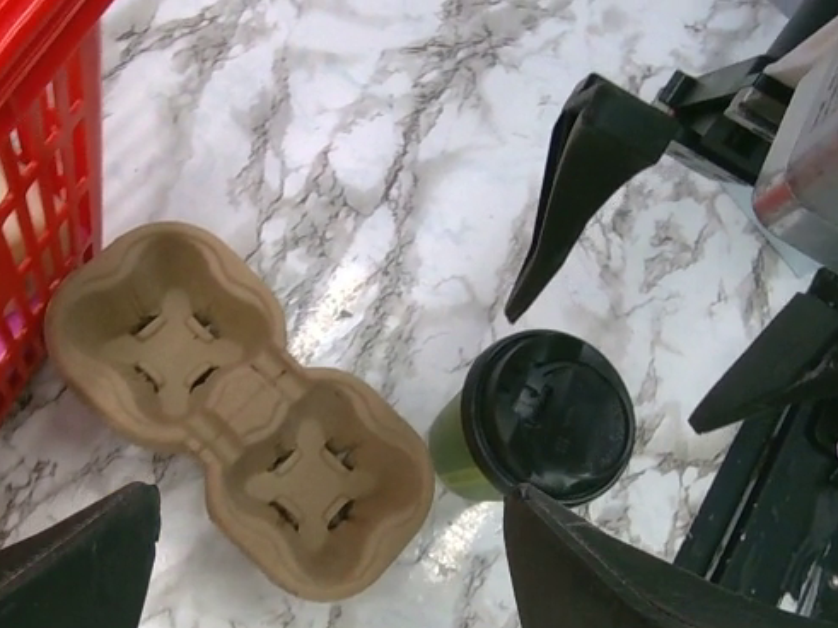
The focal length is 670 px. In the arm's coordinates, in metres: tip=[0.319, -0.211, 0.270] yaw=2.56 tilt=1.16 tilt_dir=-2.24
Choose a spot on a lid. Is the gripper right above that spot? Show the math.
Lid: pixel (548, 412)
Where the gripper would land: (267, 557)
Offset right in the image ≈ 0.128 m
Offset up in the image ≈ 0.067 m
Image right, in the arm's axes = (cos(yaw), sin(yaw)) = (cos(2.56), sin(2.56)) = (-0.836, 0.549)
Image up, in the arm's axes = (-sin(yaw), cos(yaw)) = (-0.549, -0.836)
Move = offset right · image right + offset up · image up = 0.128 · (-0.836, 0.549) + 0.067 · (-0.549, -0.836) = (-0.144, 0.014) m
Target = tip + move = (0.319, -0.211) + (-0.144, 0.014) = (0.175, -0.197) m
Length of the move = √((-0.144)² + 0.014²) = 0.145 m
Lined up (within 0.02 m)? 0.145 ≥ 0.02, so no
